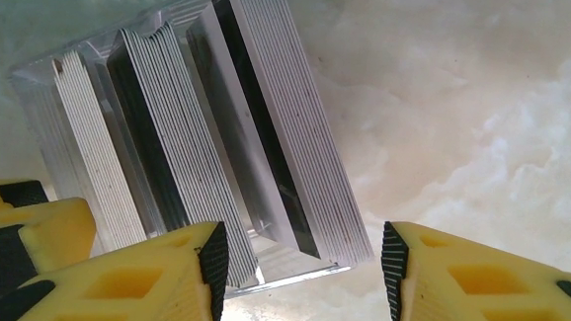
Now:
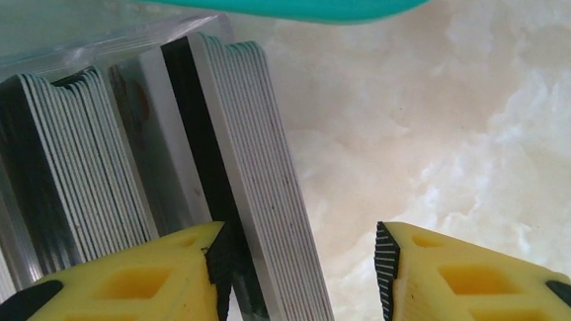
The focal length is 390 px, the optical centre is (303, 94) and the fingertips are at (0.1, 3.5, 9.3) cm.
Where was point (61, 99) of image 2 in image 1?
[147, 46]
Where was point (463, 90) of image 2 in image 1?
[526, 37]
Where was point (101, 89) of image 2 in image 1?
[172, 37]
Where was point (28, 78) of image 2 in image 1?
[126, 32]
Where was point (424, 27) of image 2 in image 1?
out of view
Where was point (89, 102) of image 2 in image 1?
[164, 47]
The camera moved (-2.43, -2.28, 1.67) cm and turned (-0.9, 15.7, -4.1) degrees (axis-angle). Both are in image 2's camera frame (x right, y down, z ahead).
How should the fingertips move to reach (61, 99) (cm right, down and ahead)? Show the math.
Same point in image 1: (147, 46)
Lens distortion: small
Corrected for the turn = (147, 46) rotated by (0.9, -15.7, 4.1) degrees = (8, 14)
Shift in y = 14 - 99 = -85 px
Pixels from centre = 14 - 94 = -80 px
Depth = (focal length * move down - pixels from centre * move ahead) / shift = (390 * (-2.28) - (-80) * 1.67) / (-85) = (-889.2 - (-133.6)) / (-85) = -755.6 / (-85) = 8.9 cm
Right of the camera = (x - centre x) * depth / focal length = (61 - 303) * 8.9 / 390 = -5.5 cm
Down from the camera = (y - centre y) * depth / focal length = (99 - 94) * 8.9 / 390 = 0.1 cm
From the fingertips = (right, down, depth) - fingertips = (-5.5, 0.1, 8.9) - (0.1, 3.5, 9.3) = (-5.6, -3.4, -0.4) cm
Would closing now pinch that exact spot? no
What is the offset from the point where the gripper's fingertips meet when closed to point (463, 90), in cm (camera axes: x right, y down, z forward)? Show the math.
Same point in image 1: (526, 37)
Lens distortion: small
Corrected for the turn = (526, 37) rotated by (0.9, -15.7, 4.1) degrees = (404, 48)
Shift in x = 404 - 463 = -59 px
Pixels from centre = 404 - 303 = 101 px
Depth = (focal length * move right - pixels from centre * move ahead) / shift = (390 * (-2.43) - 101 * 1.67) / (-59) = (-947.7 - 168.67) / (-59) = -1116.37 / (-59) = 18.9 cm
Right of the camera = (x - centre x) * depth / focal length = (463 - 303) * 18.9 / 390 = 7.8 cm
Down from the camera = (y - centre y) * depth / focal length = (90 - 94) * 18.9 / 390 = -0.2 cm
From the fingertips = (right, down, depth) - fingertips = (7.8, -0.2, 18.9) - (0.1, 3.5, 9.3) = (7.7, -3.7, 9.6) cm
Would closing now pinch that exact spot? no
